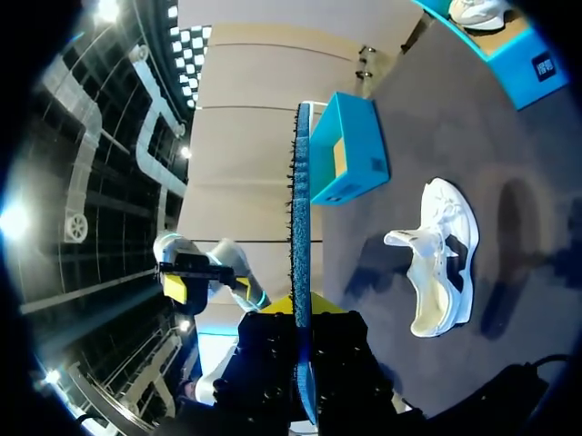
From where the picture was taken, the point at (x=262, y=94) is about 1.66 meters away.
From where the picture was taken, the point at (x=210, y=103) is about 1.56 meters away.
From where the picture was taken, the point at (x=214, y=166) is about 1.75 meters away.
